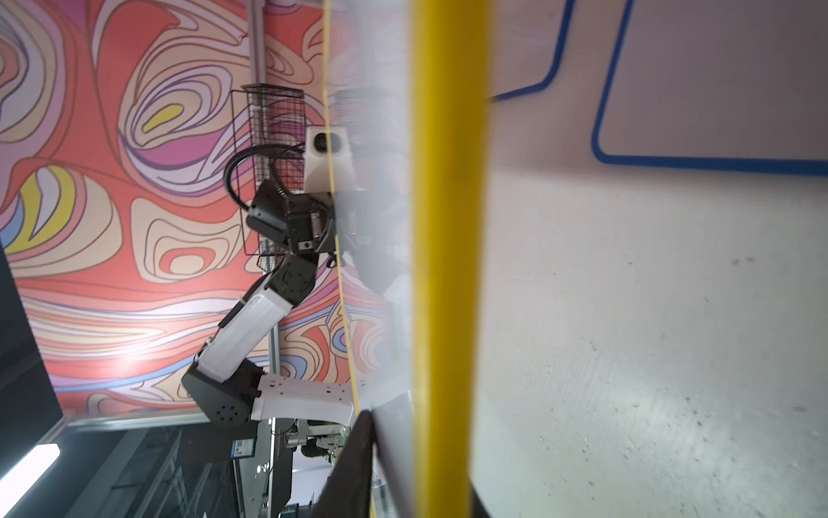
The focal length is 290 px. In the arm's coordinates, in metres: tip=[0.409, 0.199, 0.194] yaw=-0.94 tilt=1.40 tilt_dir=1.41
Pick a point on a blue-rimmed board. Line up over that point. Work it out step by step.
Blue-rimmed board: at (714, 98)
Spot straight below the gripper: (774, 409)
Offset right in the picture ≈ 0.022 m (measured parallel to the ground, though from here the point appears left of the landing spot)
Offset up in the picture ≈ 0.147 m
Picture right, in the arm's axes = (cos(yaw), sin(yaw)) = (cos(-0.94), sin(-0.94)) = (0.590, -0.808)
Picture up, in the arm's axes = (-sin(yaw), cos(yaw)) = (0.808, 0.590)
Move = offset right × picture right + offset up × picture up = 0.022 × (0.590, -0.808) + 0.147 × (0.808, 0.590) = (0.132, 0.069) m
Goal = tip + move = (0.409, 0.199) + (0.132, 0.069) = (0.541, 0.268) m
Length of the move = √(0.132² + 0.069²) = 0.149 m
Lined up before the move (within 0.02 m)? 0.149 ≥ 0.02, so no
